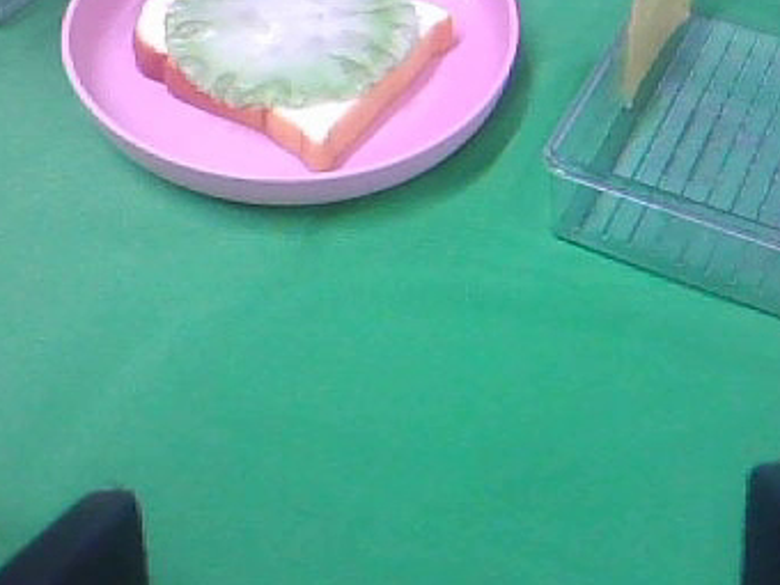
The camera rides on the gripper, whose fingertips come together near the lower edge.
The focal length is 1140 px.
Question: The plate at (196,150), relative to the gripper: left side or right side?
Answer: left

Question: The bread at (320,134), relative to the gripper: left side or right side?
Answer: left

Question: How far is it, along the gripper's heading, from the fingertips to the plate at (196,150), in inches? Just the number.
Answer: 15.1

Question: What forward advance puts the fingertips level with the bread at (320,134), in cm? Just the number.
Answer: 36.9

